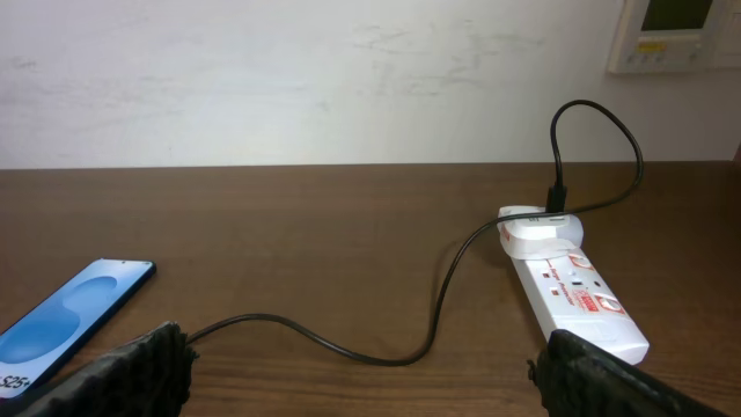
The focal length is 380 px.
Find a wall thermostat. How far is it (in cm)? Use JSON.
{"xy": [669, 29], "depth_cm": 52.1}
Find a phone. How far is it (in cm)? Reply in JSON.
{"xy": [44, 337], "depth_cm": 30.8}
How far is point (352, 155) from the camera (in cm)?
62.7
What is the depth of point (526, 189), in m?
0.54
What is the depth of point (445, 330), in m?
0.32
